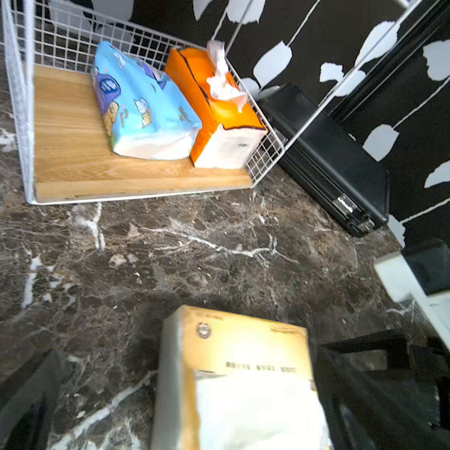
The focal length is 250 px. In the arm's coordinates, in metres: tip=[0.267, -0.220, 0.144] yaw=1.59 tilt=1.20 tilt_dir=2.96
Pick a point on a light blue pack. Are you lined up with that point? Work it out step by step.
Light blue pack: at (151, 121)
Going straight down, the gripper lands at: (111, 400)
Gap right in the picture: about -0.017 m, after correcting for the viewing angle (in raw pixels, the point is right of the landing spot)
Gap up in the picture: about 0.235 m
Picture right, in the arm's axes = (cos(yaw), sin(yaw)) = (cos(1.59), sin(1.59)) = (-0.019, 1.000)
Picture up, in the arm's axes = (-sin(yaw), cos(yaw)) = (-1.000, -0.019)
Move = gap right * picture right + gap up * picture up = -0.017 * (-0.019, 1.000) + 0.235 * (-1.000, -0.019) = (-0.235, -0.021) m
New position = tip + move = (0.267, -0.220) + (-0.235, -0.021) = (0.032, -0.241) m
Length of the move = sqrt((-0.235)^2 + (-0.021)^2) = 0.236 m
Lined up (within 0.02 m)? 0.236 >= 0.02, so no
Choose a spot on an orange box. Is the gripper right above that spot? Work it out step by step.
Orange box: at (232, 132)
Going straight down, the gripper lands at: (111, 400)
Gap right in the picture: about 0.079 m
Gap up in the picture: about 0.255 m
Picture right, in the arm's axes = (cos(yaw), sin(yaw)) = (cos(1.59), sin(1.59)) = (-0.019, 1.000)
Picture up, in the arm's axes = (-sin(yaw), cos(yaw)) = (-1.000, -0.019)
Move = gap right * picture right + gap up * picture up = 0.079 * (-0.019, 1.000) + 0.255 * (-1.000, -0.019) = (-0.257, 0.074) m
New position = tip + move = (0.267, -0.220) + (-0.257, 0.074) = (0.010, -0.146) m
Length of the move = sqrt((-0.257)^2 + 0.074^2) = 0.267 m
Lined up (within 0.02 m)? 0.267 >= 0.02, so no
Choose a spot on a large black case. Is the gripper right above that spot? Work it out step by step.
Large black case: at (345, 180)
Going straight down, the gripper lands at: (111, 400)
Gap right in the picture: about 0.322 m
Gap up in the picture: about 0.301 m
Picture right, in the arm's axes = (cos(yaw), sin(yaw)) = (cos(1.59), sin(1.59)) = (-0.019, 1.000)
Picture up, in the arm's axes = (-sin(yaw), cos(yaw)) = (-1.000, -0.019)
Move = gap right * picture right + gap up * picture up = 0.322 * (-0.019, 1.000) + 0.301 * (-1.000, -0.019) = (-0.307, 0.316) m
New position = tip + move = (0.267, -0.220) + (-0.307, 0.316) = (-0.040, 0.096) m
Length of the move = sqrt((-0.307)^2 + 0.316^2) = 0.441 m
Lined up (within 0.02 m)? 0.441 >= 0.02, so no
